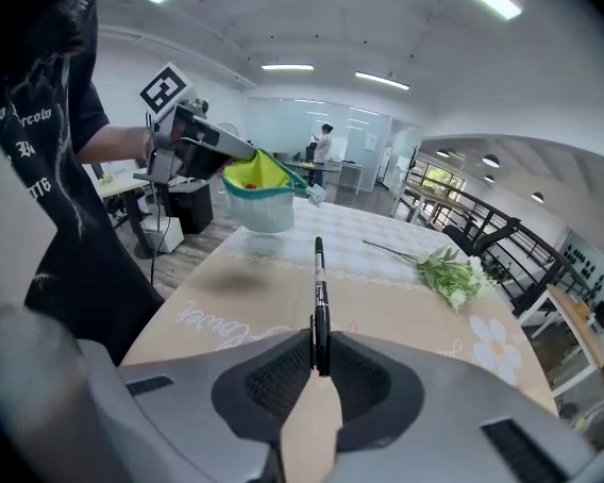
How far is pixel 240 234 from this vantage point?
0.389m

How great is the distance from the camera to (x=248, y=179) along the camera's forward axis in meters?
0.241

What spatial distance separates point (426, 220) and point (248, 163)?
160.24 inches

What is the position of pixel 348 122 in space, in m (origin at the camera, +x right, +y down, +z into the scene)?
(1.238, -3.436, 3.945)

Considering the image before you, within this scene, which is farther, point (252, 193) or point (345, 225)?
point (345, 225)

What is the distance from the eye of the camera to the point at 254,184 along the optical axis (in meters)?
0.244

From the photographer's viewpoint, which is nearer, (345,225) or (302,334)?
(302,334)

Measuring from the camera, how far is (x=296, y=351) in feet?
0.265

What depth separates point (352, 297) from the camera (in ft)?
0.846

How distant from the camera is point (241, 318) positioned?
205mm

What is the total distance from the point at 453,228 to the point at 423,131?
3886 millimetres

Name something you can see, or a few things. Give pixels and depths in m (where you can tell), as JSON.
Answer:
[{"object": "black pen", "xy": [319, 293]}, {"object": "pouch", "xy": [258, 179], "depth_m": 0.242}]

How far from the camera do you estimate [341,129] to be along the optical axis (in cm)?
404.7

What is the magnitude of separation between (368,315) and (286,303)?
0.132 m

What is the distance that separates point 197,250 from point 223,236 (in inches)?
13.67

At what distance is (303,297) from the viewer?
250 mm

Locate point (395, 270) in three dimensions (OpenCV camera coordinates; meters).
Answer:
(0.216, 0.067, 0.333)
